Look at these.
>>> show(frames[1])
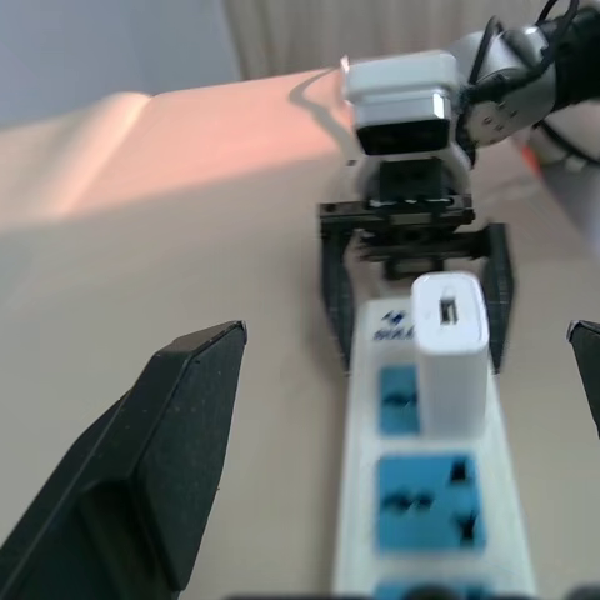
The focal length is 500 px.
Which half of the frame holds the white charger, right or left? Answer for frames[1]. Right
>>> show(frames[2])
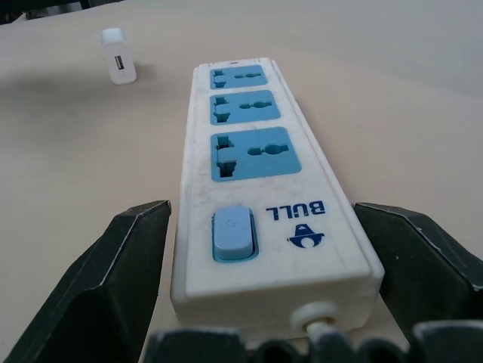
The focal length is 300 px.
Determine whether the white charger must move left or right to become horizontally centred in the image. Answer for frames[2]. Right
